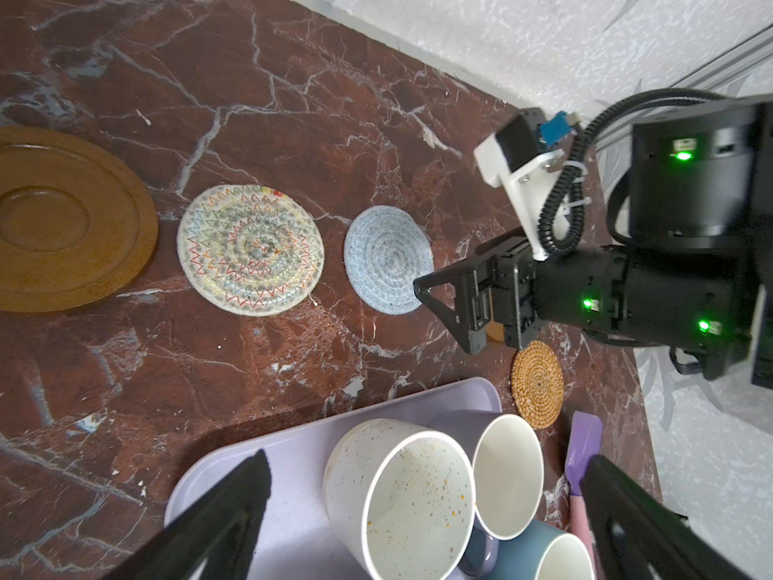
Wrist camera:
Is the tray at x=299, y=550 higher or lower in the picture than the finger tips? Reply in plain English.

The tray at x=299, y=550 is lower in the picture.

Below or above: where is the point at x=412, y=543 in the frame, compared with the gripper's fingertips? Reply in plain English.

In the frame, the point at x=412, y=543 is below the gripper's fingertips.

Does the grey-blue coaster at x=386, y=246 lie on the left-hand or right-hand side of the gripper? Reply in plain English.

Aligning the TCP with the grey-blue coaster requires a shift to the left.

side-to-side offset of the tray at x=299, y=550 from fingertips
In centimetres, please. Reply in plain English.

Taken left-right from the claw, the tray is located 9.5 cm to the left.

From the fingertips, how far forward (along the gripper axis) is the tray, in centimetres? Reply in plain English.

Along where the gripper points, the separation between its tips and the tray is 7.9 cm.

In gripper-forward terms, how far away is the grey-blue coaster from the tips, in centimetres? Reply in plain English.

The axial distance from the jaws to the grey-blue coaster is 25.9 cm.

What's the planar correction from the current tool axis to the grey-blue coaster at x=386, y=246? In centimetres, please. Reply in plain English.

Aligning the claw with the grey-blue coaster at x=386, y=246 in the gripper frame takes 3.6 cm to the left and 2.7 cm down.

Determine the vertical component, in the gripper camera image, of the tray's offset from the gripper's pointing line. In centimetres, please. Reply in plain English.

In the tool frame, the up-or-down offset from the tool line to the tray is 19.2 cm down.

